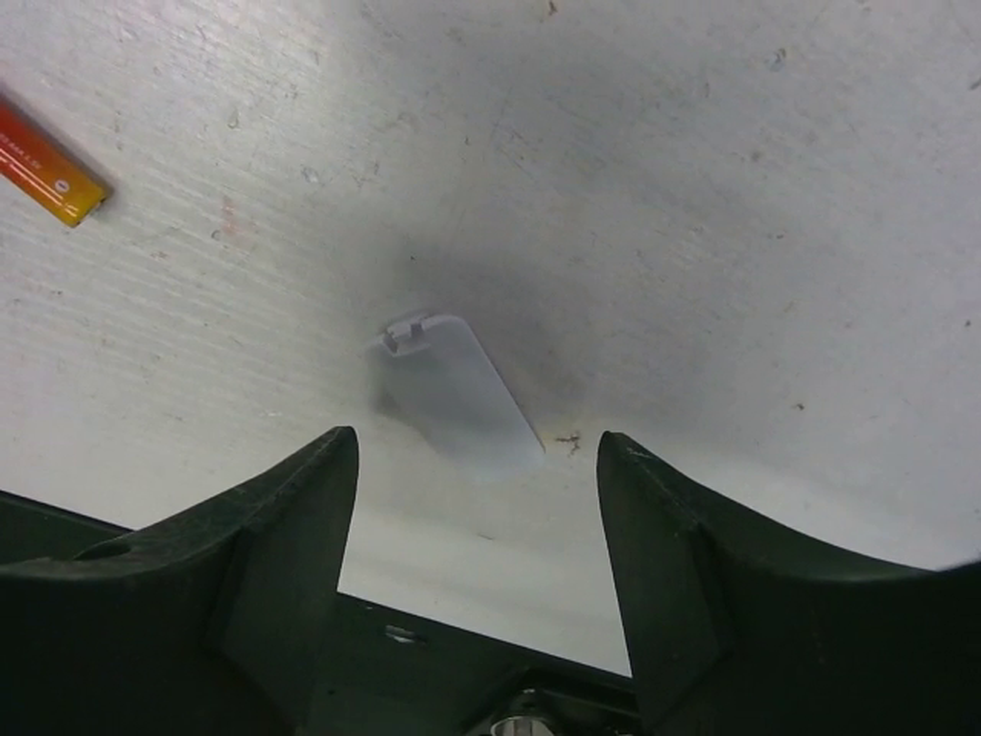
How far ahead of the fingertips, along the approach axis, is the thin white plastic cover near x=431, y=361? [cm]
1.7 cm
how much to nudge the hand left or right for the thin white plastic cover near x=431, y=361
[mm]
left 11 mm
